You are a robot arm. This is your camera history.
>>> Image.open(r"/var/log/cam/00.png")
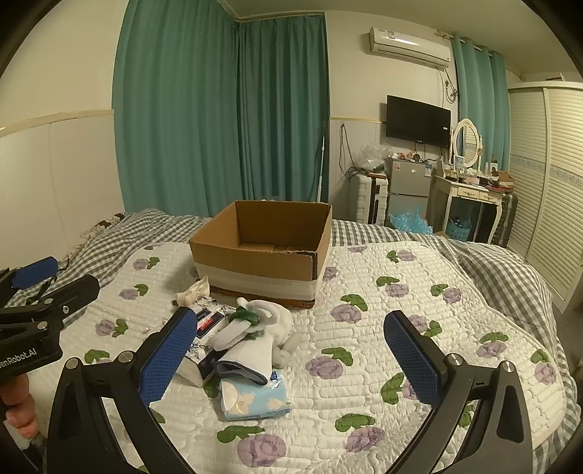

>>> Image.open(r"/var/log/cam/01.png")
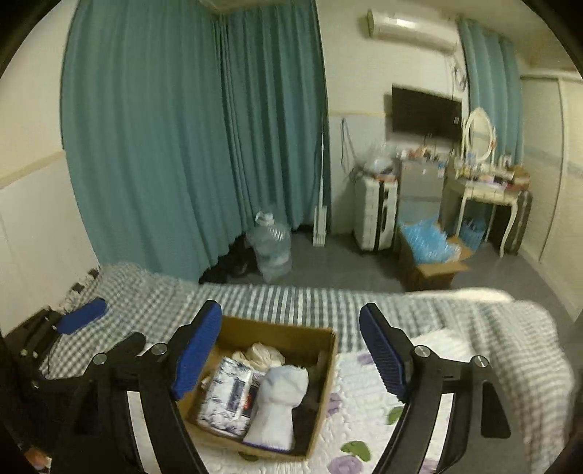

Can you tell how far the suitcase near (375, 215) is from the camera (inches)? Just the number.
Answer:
64.3
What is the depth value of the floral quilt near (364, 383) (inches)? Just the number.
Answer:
12.1
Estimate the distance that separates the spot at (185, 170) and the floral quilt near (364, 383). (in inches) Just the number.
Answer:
59.2
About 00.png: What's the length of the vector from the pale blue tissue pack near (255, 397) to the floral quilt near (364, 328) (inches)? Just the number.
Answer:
7.7
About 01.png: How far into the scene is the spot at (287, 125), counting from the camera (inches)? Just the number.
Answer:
70.5
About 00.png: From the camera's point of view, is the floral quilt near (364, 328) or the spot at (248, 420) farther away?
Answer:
floral quilt near (364, 328)
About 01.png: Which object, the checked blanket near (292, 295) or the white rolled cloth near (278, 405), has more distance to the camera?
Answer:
checked blanket
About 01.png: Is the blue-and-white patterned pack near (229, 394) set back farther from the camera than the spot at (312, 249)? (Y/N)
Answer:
N.
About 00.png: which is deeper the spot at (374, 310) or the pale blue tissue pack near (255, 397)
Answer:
spot at (374, 310)
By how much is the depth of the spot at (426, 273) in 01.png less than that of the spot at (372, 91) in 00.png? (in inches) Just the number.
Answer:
19.5
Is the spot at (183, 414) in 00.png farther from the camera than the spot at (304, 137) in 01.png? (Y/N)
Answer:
N.
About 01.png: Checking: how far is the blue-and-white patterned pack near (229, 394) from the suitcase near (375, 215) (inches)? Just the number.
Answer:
63.8
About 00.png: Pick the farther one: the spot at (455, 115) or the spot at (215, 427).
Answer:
spot at (455, 115)
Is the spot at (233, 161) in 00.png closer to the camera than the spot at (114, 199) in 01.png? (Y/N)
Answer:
N.
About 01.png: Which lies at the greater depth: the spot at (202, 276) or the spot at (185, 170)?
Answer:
spot at (202, 276)
